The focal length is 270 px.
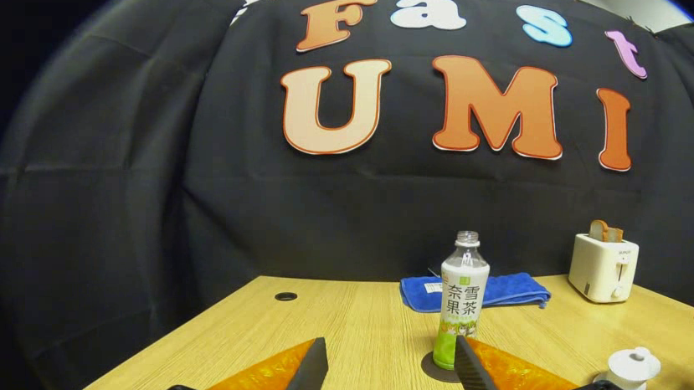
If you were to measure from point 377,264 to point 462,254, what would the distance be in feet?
1.541

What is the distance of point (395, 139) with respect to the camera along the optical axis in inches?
28.24

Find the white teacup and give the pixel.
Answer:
[632, 370]

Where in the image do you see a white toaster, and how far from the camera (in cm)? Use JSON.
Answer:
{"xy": [603, 265], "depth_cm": 40.0}

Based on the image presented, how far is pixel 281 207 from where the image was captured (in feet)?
2.612

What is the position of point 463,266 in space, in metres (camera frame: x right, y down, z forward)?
(0.142, 0.098, 0.295)

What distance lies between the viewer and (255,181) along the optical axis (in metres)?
0.813

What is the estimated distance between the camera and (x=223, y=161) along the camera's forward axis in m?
0.841

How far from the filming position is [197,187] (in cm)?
86.4

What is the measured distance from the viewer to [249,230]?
2.705ft

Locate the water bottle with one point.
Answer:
(462, 303)

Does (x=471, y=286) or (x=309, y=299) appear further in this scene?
(x=309, y=299)

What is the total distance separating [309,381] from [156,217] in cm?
91.3

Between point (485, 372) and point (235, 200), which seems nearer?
point (485, 372)

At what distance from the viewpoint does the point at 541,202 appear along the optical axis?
639 millimetres

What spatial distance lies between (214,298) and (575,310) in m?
1.163

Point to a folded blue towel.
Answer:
(513, 288)

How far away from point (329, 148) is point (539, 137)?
2.033ft

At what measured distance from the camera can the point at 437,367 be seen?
1.010 ft

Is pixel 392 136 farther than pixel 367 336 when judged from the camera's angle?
Yes

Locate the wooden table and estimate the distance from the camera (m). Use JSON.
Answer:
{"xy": [370, 316], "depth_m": 0.518}

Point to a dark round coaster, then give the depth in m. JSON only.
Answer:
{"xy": [437, 370], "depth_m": 0.301}

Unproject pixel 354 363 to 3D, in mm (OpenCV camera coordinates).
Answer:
(2, 299, 343)
